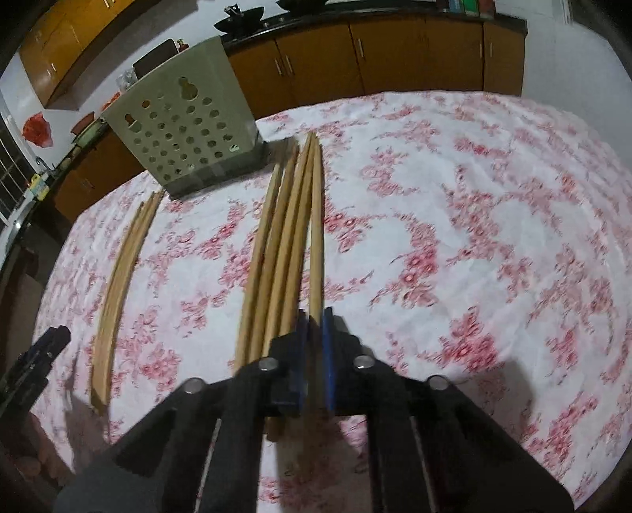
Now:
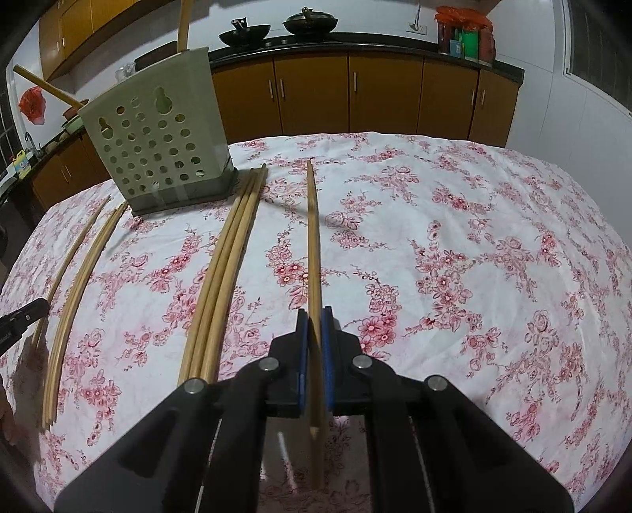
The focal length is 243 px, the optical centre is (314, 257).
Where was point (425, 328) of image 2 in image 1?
[463, 258]
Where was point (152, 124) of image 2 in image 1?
[180, 111]
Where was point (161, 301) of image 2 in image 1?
[214, 267]
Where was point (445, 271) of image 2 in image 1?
[475, 208]
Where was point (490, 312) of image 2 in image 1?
[520, 243]
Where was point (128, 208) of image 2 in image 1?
[166, 194]
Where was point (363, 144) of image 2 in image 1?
[382, 104]
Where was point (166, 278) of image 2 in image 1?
[216, 246]
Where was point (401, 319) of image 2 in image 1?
[441, 251]
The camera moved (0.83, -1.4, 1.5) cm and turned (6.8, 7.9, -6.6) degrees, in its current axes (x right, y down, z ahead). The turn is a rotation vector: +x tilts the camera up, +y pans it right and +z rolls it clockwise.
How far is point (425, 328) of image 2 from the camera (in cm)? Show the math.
Match in image 1: (463, 258)
Lens distortion: too large to triangulate
Estimated depth: about 12.4 cm
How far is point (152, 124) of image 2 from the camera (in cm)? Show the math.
Match in image 1: (180, 111)
Lens distortion: too large to triangulate
Estimated depth: about 14.7 cm
